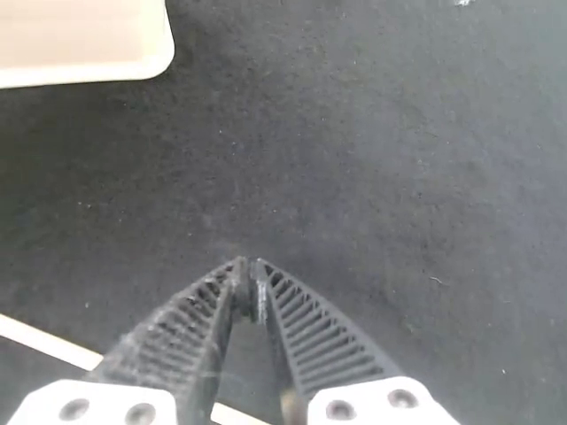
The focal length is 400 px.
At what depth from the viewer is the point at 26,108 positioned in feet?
0.559

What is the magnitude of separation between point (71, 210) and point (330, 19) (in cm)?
16.0

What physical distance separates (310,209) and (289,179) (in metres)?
0.017

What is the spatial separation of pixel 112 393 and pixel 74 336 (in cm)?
8.4

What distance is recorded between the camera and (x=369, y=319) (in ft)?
0.555

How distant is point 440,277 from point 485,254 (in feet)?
0.086

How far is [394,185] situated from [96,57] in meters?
0.149

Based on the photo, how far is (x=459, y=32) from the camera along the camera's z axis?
229 mm

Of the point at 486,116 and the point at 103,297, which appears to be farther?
the point at 486,116

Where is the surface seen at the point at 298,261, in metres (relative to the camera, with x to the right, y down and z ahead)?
(0.008, 0.024, 0.172)

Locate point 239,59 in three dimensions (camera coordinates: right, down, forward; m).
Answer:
(-0.019, -0.073, 0.200)

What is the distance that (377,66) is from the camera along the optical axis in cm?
21.2

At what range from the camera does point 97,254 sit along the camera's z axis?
15.6 centimetres

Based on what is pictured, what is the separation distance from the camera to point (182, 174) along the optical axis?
0.571ft

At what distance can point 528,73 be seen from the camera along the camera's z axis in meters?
0.229

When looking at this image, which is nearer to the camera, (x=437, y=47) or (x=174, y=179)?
(x=174, y=179)

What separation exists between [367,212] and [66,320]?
130 mm

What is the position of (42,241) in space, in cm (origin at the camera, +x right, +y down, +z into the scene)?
(-8.9, 1.3, 15.3)

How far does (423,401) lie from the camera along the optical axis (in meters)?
0.074

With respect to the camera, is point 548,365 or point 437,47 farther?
point 437,47

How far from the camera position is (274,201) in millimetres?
179
